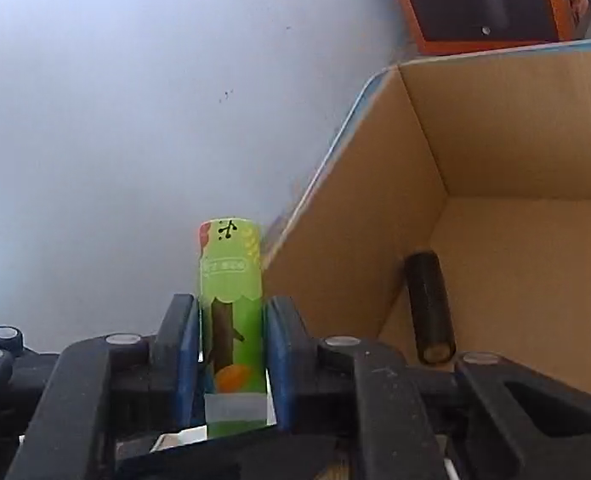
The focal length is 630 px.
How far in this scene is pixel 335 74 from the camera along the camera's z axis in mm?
1443

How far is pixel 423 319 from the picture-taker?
384 mm

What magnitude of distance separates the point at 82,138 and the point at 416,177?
66.4cm

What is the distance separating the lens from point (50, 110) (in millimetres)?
892

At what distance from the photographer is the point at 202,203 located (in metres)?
1.165

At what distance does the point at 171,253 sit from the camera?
3.670 ft

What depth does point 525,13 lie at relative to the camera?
4.350 ft

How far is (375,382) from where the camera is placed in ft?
0.298

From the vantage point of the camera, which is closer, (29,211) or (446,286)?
(446,286)

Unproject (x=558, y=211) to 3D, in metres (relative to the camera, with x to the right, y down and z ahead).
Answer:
(0.184, -0.016, 0.418)

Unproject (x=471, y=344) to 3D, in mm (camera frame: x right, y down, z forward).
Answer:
(108, 65, 376)

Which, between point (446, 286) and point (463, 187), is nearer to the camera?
point (446, 286)

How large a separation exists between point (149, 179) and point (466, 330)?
0.777 m

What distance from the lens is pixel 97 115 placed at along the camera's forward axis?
959 millimetres

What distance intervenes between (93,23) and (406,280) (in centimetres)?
74.1

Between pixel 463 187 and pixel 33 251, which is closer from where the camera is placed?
pixel 463 187

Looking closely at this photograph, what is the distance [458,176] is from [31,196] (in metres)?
0.666

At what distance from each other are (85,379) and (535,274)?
0.359 metres

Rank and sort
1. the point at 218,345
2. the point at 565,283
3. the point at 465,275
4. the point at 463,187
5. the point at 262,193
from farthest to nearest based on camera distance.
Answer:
the point at 262,193
the point at 463,187
the point at 465,275
the point at 565,283
the point at 218,345

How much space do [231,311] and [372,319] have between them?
28.6 cm

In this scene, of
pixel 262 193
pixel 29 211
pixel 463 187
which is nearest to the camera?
pixel 463 187

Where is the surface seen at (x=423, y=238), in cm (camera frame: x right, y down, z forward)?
(9.2, 0.0, 45.3)

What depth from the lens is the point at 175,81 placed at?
1.077 m
